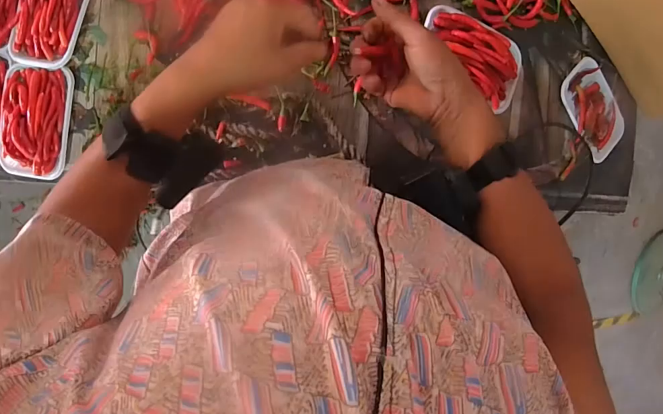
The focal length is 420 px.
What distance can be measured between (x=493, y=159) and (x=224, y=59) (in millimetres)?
218

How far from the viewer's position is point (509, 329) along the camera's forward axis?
18.9 cm

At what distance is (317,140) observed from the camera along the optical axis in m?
0.450

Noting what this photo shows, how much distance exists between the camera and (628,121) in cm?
51.8

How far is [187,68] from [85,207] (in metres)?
0.128

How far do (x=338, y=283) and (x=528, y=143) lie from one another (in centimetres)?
42.5

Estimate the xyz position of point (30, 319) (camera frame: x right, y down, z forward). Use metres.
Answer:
(-0.166, 0.067, 0.182)

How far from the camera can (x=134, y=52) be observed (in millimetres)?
394

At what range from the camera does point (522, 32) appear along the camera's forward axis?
0.465m

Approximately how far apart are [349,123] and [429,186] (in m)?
0.165

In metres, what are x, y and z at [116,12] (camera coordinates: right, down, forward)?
(-0.233, -0.219, 0.379)

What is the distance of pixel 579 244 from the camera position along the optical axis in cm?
147.9

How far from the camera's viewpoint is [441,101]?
32.1cm

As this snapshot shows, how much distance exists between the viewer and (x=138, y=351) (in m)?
0.156

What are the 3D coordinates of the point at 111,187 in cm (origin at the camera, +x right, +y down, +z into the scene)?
(-16.0, -1.4, 27.3)

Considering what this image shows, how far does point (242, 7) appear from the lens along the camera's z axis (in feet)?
0.903
